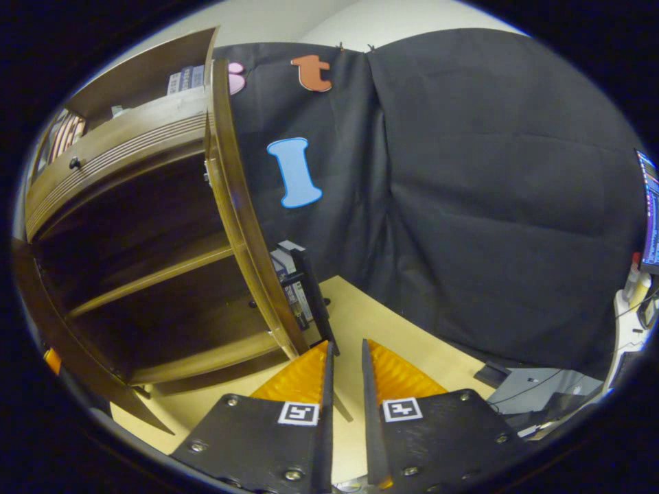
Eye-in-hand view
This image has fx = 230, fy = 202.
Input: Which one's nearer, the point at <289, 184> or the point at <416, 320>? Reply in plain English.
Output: Measured from the camera, the closer of the point at <289, 184> and the point at <416, 320> is the point at <289, 184>.
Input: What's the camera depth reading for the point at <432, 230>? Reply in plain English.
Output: The range from the camera to the point at <432, 230> is 812 mm.
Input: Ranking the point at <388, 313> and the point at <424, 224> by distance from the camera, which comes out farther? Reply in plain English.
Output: In this photo, of the point at <388, 313> and the point at <424, 224>, the more distant one is the point at <424, 224>.
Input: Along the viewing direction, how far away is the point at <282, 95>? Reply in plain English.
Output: The depth of the point at <282, 95> is 701 mm.
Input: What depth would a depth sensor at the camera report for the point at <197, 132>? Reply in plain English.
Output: Measured from the camera, the point at <197, 132> is 262 mm away.
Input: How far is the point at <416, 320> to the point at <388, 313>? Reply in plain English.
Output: In the real scene, the point at <416, 320> and the point at <388, 313> are separated by 620 mm, point to point.
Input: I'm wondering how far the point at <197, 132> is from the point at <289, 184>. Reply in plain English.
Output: Taking depth into account, the point at <289, 184> and the point at <197, 132> are 529 mm apart.
